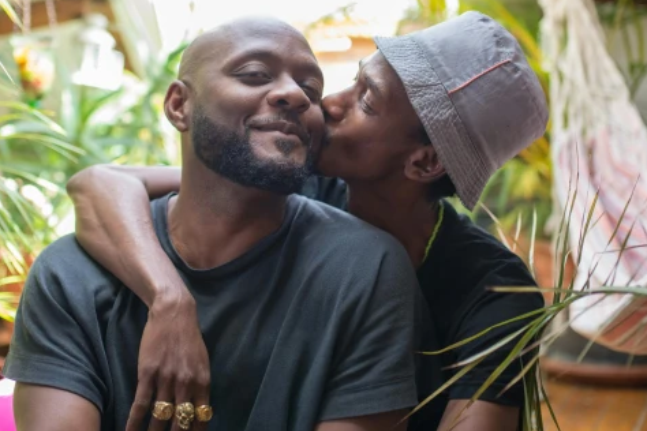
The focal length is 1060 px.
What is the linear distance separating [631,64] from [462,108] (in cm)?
268

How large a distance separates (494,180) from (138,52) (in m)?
1.56

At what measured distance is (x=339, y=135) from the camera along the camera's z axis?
5.39 feet

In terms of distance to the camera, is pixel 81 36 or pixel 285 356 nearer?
pixel 285 356

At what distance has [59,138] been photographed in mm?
2937

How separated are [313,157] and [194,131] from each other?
186 mm

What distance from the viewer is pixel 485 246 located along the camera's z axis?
1704mm

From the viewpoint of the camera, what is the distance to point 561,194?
3.34 metres

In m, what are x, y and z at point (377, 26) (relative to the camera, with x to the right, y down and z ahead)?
(0.22, -0.76, 4.29)

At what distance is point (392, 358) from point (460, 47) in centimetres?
51

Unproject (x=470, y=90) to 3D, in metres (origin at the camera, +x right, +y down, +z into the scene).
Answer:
(0.22, -0.19, 1.62)

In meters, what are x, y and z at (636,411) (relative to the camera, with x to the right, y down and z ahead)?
(1.01, 0.64, 3.53)

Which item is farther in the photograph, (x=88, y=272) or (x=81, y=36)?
(x=81, y=36)

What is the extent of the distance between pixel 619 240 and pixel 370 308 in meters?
1.31

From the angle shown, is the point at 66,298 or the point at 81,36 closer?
the point at 66,298

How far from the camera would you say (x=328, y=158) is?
165 centimetres

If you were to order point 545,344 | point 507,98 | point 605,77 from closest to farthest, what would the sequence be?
point 545,344 < point 507,98 < point 605,77

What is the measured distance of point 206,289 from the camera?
1.57 meters

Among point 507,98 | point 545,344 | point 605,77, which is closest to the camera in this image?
point 545,344

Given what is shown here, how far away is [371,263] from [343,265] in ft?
0.14

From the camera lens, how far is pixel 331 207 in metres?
1.67

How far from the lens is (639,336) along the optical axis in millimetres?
1875

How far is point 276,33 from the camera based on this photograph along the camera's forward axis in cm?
159
